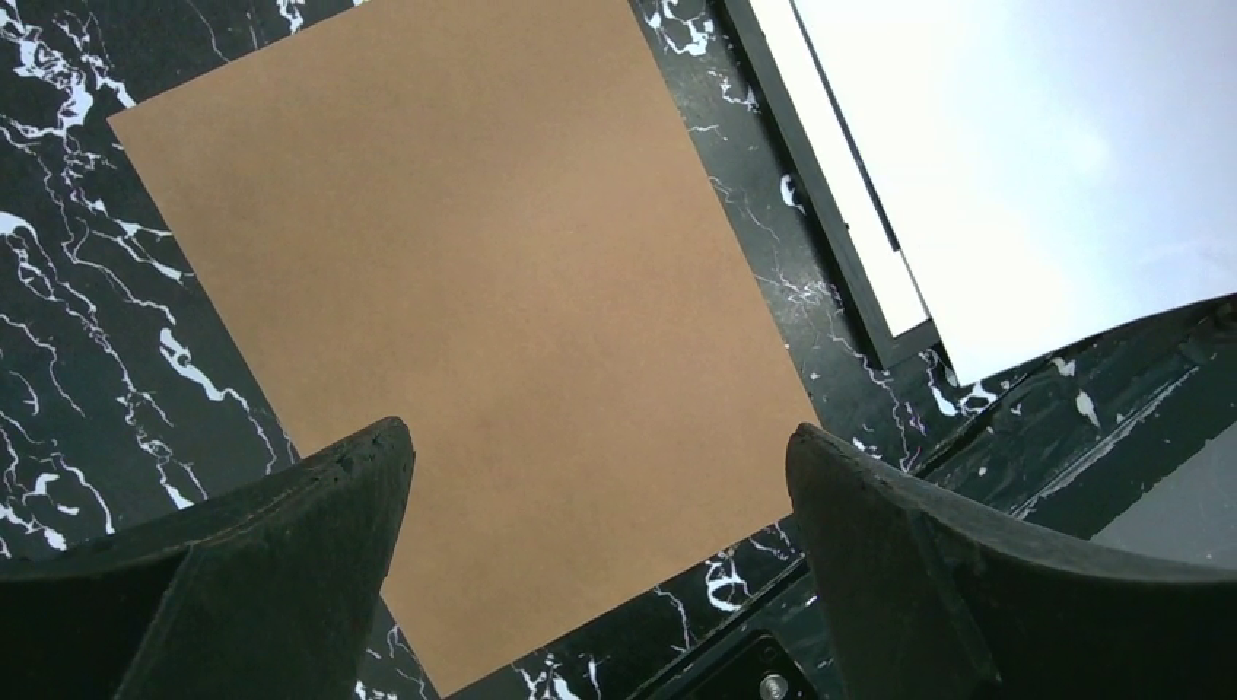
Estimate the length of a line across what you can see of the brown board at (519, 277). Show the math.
Physical size ≈ 30.2 cm
Endpoints: (275, 409), (707, 177)
Size in pixels = sqrt((707 - 275)^2 + (409 - 177)^2) = 490 px
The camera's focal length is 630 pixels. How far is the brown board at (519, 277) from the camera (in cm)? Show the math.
Depth = focal length * physical size / size in pixels = 630 * 30.2 / 490 = 38.8 cm
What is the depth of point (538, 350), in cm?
39.5
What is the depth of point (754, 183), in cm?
40.4
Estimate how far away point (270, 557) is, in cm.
8.7
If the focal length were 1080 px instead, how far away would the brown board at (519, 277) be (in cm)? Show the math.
Depth = focal length * physical size / size in pixels = 1080 * 30.2 / 490 = 66.6 cm
